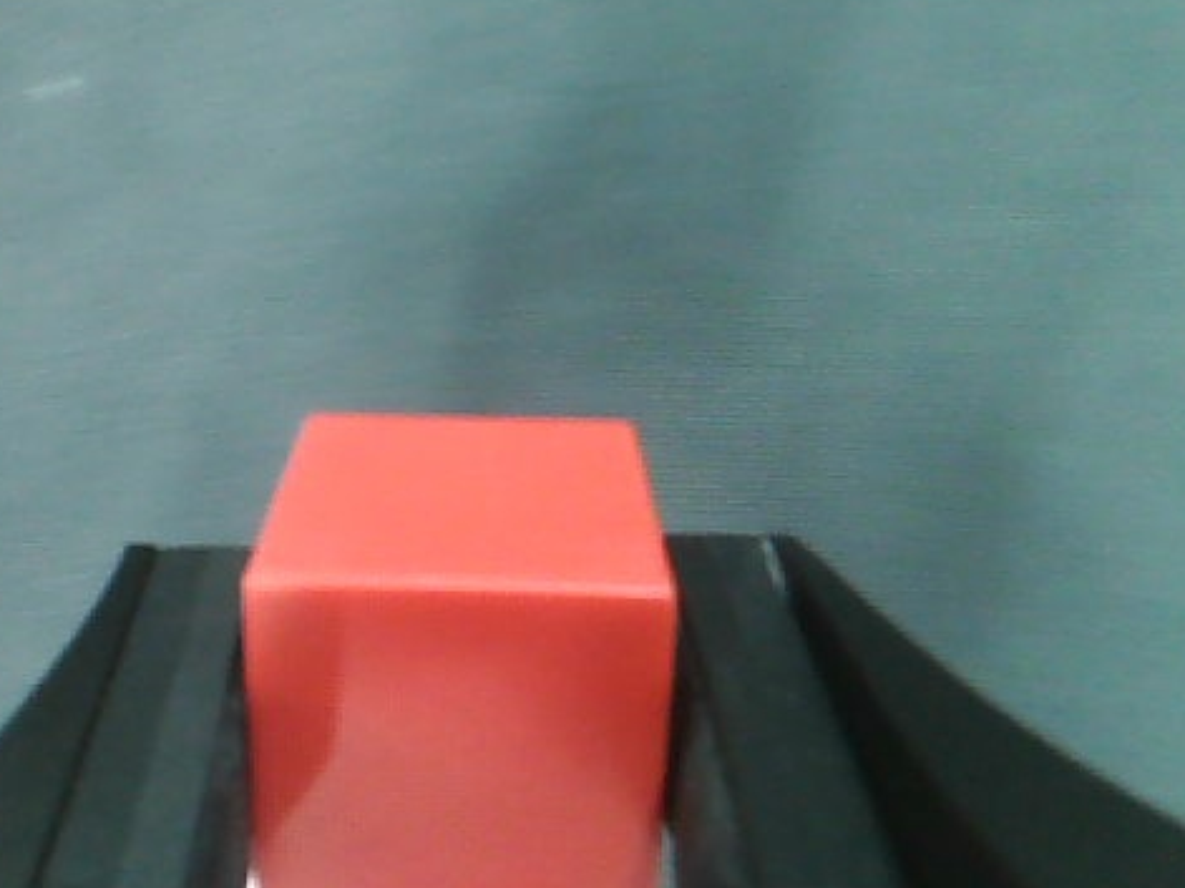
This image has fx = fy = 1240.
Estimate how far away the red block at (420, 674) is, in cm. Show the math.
True size ~ 3.2 cm
Edges: (247, 674), (670, 674)
Size in pixels = 670 - 247 = 423 px
Distance = focal length * true size / size in pixels = 1240 * 3.2 / 423 = 9.4 cm
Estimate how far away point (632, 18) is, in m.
0.270
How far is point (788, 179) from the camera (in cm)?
26.4
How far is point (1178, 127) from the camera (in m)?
0.262
